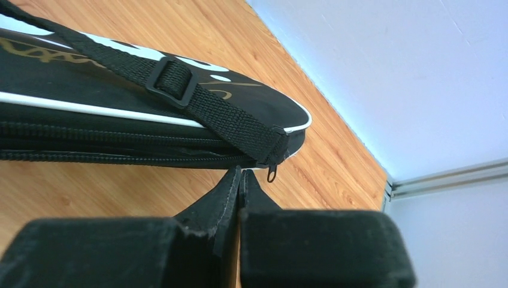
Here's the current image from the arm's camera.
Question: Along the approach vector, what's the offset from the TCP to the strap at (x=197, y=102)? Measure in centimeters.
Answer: 0.9 cm.

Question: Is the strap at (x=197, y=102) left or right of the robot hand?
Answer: Left.

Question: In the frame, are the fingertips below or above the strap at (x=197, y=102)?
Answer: Below.

